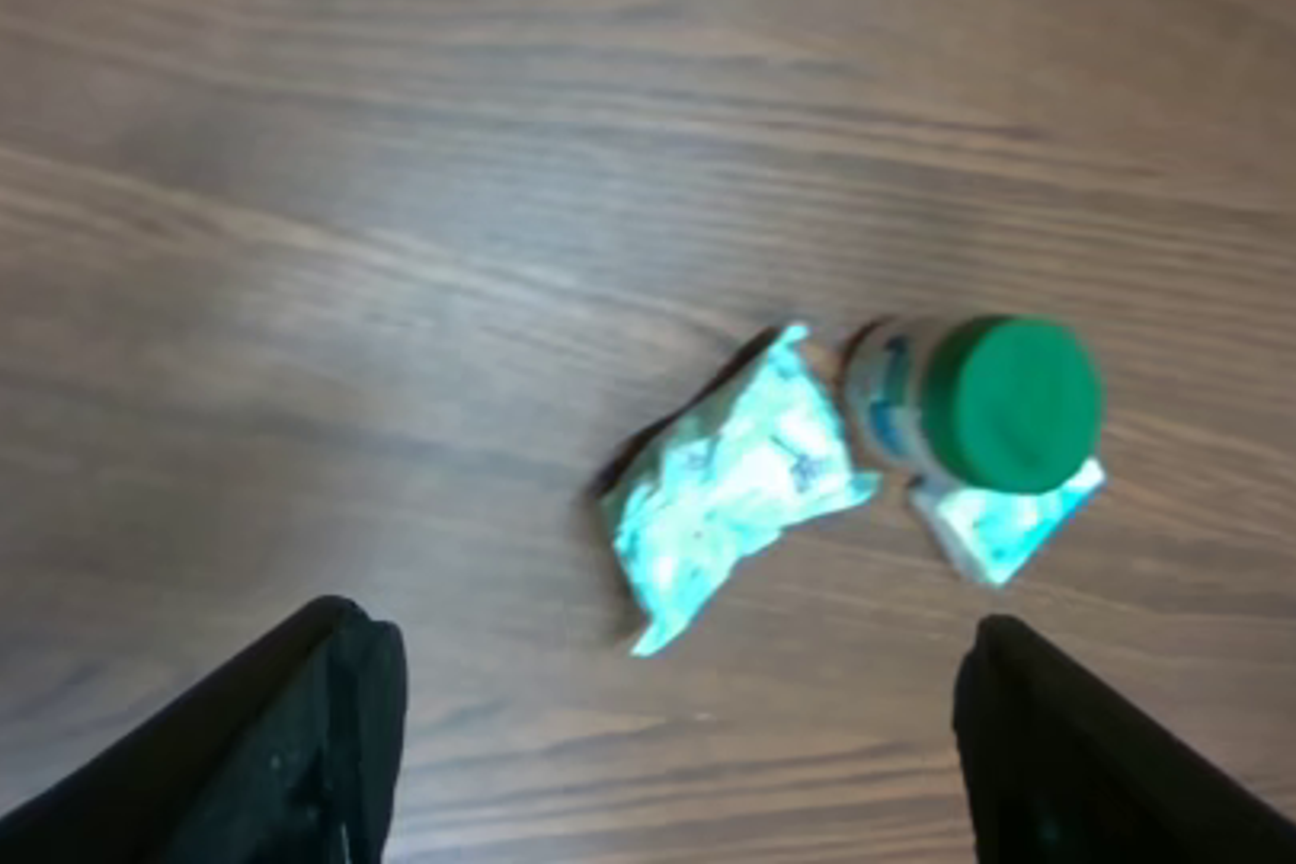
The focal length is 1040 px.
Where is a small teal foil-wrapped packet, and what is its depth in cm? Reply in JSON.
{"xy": [740, 475], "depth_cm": 40.0}
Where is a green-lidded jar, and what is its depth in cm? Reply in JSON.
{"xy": [974, 398], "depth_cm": 37.0}
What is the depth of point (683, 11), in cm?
43.0
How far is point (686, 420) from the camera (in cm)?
40.7
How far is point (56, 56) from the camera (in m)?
0.351
